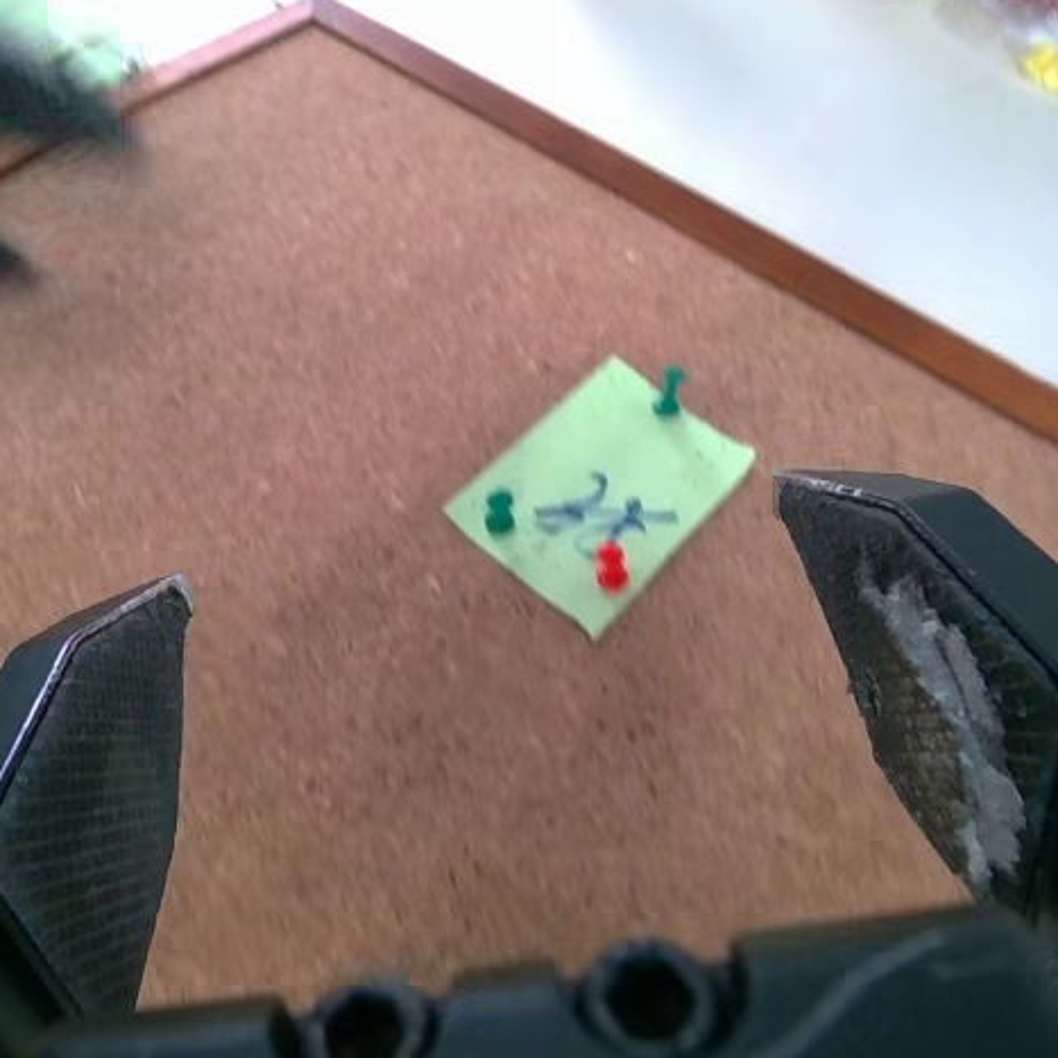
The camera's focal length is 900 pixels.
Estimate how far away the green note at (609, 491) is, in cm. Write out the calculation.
Real span ≈ 5.2 cm
Opposite edges: (536, 424), (674, 551)
Span in pixels = √((674 - 536)² + (551 - 424)²) = 188 px
Depth = focal length × real span / span in pixels = 900 × 5.2 / 188 = 24.9 cm
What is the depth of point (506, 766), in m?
0.20
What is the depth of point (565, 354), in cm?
27.0
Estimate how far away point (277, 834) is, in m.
0.19
